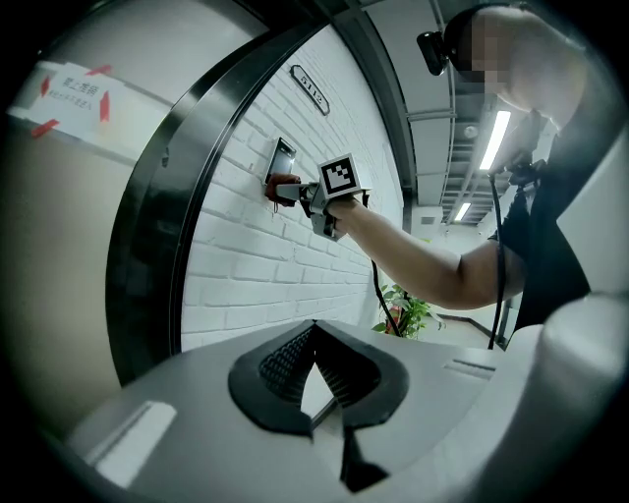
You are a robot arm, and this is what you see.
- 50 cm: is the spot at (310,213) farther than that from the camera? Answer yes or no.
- No
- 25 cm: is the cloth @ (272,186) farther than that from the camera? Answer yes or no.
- Yes
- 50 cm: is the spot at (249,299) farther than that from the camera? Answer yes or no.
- No
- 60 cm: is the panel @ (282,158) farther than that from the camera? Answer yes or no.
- No
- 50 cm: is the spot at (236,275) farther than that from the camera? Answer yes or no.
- No
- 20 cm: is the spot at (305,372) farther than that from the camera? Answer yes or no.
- No
